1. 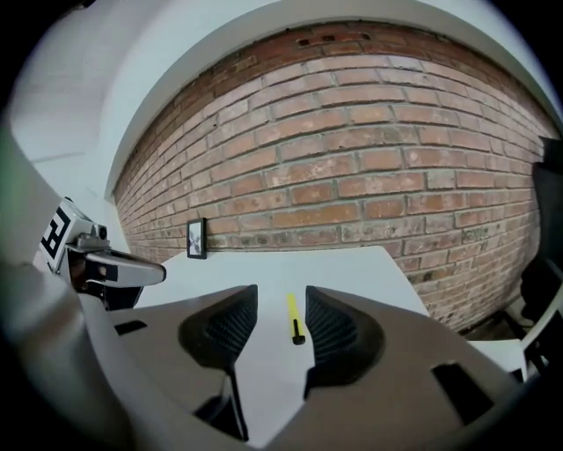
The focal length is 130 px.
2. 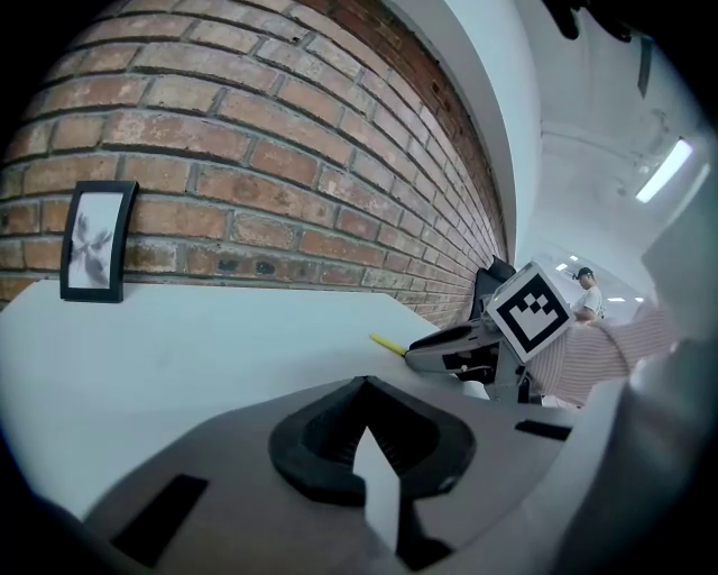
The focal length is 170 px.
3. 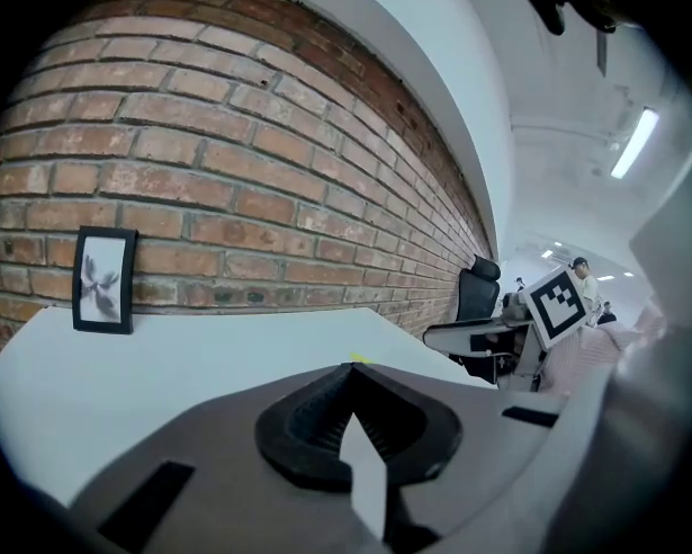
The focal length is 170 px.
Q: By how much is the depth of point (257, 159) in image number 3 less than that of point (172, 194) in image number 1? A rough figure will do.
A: 25 cm
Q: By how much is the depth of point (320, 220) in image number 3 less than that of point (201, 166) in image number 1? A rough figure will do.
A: 5 cm
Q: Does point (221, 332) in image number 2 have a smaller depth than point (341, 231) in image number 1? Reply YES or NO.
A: YES
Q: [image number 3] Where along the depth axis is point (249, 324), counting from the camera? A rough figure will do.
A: 29 cm
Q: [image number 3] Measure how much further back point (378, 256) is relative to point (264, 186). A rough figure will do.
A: 24 cm
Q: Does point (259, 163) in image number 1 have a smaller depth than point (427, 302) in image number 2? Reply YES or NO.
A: YES
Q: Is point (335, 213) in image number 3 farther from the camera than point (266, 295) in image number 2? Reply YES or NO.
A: YES
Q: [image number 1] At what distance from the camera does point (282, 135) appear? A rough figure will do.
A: 30 cm
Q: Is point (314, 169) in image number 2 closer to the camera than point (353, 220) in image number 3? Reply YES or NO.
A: YES
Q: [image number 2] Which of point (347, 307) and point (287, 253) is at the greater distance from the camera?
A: Point (347, 307)
